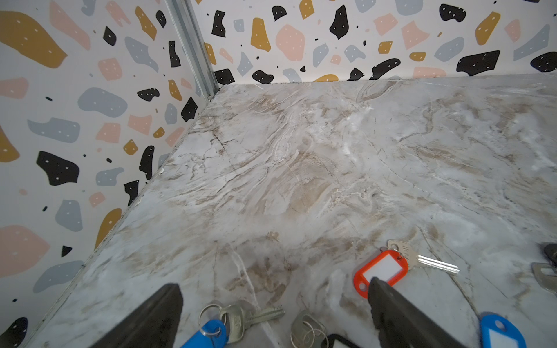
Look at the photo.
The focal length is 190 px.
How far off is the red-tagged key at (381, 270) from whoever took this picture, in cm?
16.3
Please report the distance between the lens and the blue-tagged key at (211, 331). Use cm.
14.9
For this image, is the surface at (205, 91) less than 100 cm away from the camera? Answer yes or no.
Yes.
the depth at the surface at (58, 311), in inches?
7.2
